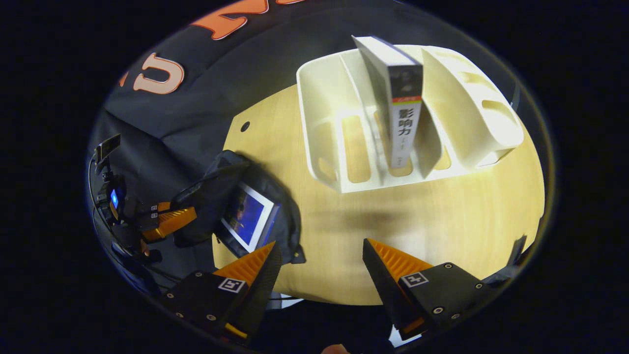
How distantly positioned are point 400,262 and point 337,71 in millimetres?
331

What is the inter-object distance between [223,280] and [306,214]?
10.79 inches

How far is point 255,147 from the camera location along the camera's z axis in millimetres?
499

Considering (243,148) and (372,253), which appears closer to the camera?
(372,253)

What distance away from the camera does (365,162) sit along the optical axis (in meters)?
0.300

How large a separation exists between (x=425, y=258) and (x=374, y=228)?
12.4 cm

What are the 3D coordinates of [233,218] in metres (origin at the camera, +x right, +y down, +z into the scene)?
(-0.225, 0.117, 0.382)

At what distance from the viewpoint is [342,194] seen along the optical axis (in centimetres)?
30.8

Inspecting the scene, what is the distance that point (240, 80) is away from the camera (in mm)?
425

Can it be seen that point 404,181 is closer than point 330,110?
Yes

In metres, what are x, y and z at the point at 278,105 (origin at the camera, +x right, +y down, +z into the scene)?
(-0.136, -0.317, 0.515)

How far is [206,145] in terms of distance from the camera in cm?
81.8

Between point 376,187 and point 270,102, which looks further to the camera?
point 270,102

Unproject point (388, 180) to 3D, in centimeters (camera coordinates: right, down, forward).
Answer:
(13.5, -0.1, 26.8)

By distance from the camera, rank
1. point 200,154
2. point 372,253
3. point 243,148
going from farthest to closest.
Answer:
1. point 200,154
2. point 243,148
3. point 372,253

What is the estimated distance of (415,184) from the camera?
0.242 metres

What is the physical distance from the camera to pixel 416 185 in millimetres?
240

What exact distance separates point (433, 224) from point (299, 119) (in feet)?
1.468

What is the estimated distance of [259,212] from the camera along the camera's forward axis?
1.106ft

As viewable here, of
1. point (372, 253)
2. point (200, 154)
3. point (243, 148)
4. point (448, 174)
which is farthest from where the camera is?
point (200, 154)

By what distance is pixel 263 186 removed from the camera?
1.220 feet

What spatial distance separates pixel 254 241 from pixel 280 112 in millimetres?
464

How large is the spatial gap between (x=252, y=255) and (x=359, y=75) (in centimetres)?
35.2
